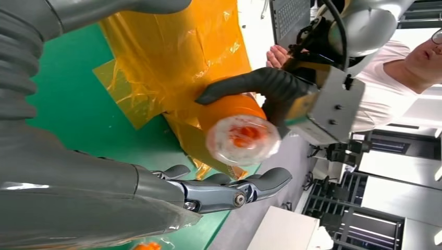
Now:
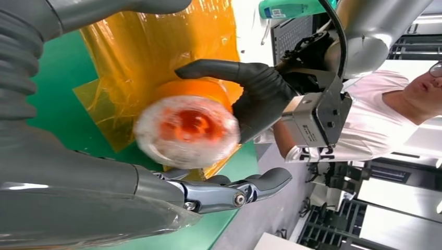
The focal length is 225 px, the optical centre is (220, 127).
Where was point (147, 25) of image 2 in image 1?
hidden
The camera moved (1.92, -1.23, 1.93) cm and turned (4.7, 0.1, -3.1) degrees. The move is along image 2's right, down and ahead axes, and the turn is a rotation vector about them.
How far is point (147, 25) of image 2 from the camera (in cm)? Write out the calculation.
Same point in image 1: hidden, so can't triangulate
Depth ≈ 32.5 cm
